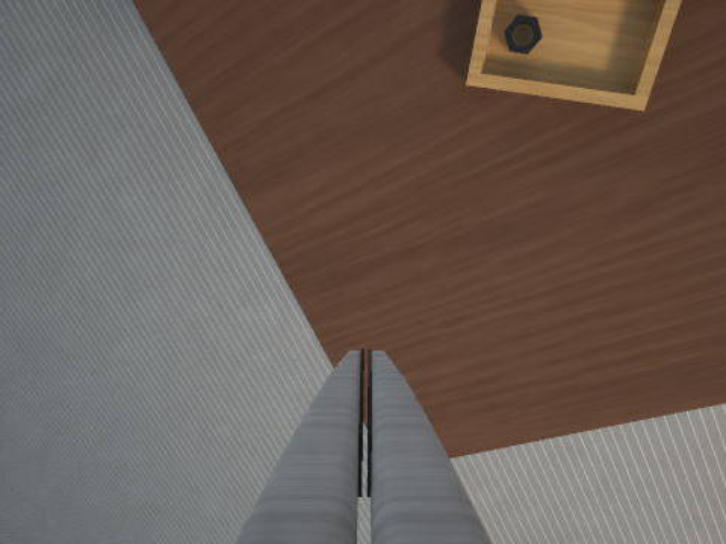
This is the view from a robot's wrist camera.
Let me know the depth of the tray located at (575, 49). Roughly is fine. Answer in a sentence.
Its depth is about 28 cm.
Say which is more distant from the camera: the nut located at (515, 24) or the spot at (227, 448). Answer in a sentence.
The spot at (227, 448), it's more distant.
How far away from the viewer does the spot at (477, 469) sit? Roughly is fine. Tell me briefly.
Estimated at 144 cm.
